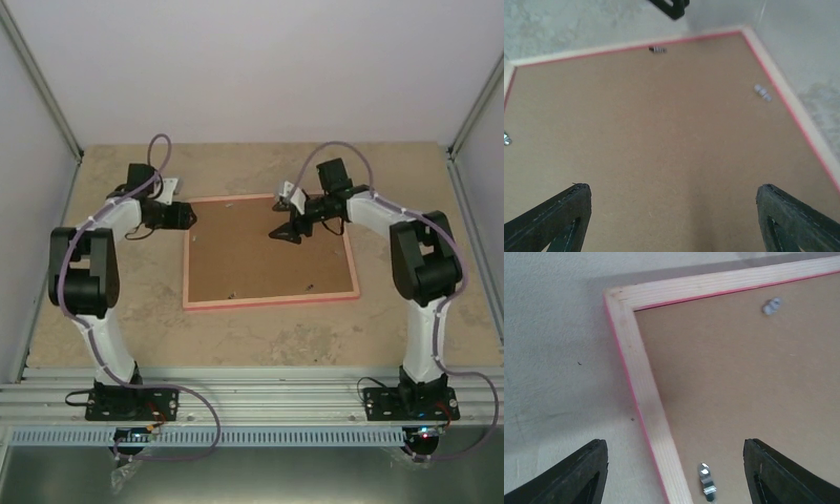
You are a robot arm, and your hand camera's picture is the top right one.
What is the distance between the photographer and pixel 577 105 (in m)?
0.238

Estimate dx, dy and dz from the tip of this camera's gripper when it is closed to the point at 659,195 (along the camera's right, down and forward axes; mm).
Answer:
(-12, 30, 86)

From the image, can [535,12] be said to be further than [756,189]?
Yes

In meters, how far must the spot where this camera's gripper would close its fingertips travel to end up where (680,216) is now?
0.087

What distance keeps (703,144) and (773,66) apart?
143 mm

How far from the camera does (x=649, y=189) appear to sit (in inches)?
7.28

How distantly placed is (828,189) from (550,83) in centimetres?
32.4

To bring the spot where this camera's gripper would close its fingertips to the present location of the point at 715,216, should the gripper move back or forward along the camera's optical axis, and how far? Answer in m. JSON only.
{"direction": "forward", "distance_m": 0.074}

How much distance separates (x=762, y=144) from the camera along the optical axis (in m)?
0.203

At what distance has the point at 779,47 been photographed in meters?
0.275

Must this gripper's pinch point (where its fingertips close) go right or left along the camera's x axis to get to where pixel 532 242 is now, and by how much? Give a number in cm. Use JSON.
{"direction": "left", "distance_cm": 4.4}

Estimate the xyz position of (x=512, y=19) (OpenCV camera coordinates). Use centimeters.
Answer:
(-27.1, -17.9, 34.7)

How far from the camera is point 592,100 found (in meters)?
0.243

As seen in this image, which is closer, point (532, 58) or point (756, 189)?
point (756, 189)

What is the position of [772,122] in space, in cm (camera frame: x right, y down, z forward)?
(10.6, -0.2, 21.5)

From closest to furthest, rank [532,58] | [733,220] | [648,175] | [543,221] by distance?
[543,221] < [733,220] < [648,175] < [532,58]

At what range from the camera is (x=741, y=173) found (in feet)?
0.619

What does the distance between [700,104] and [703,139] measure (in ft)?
0.146

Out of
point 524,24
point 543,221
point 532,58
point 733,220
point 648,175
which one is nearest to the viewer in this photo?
point 543,221

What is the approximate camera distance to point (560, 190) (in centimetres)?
18.8

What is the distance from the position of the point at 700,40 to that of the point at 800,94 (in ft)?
0.487

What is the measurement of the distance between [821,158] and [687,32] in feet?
0.769

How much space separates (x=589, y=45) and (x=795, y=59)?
284 millimetres

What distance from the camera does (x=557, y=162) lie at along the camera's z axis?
0.201 m

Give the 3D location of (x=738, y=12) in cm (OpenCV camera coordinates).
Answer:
(10.5, -17.9, 32.4)

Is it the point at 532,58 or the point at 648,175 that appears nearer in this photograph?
the point at 648,175

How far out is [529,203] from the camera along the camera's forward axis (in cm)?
18.0
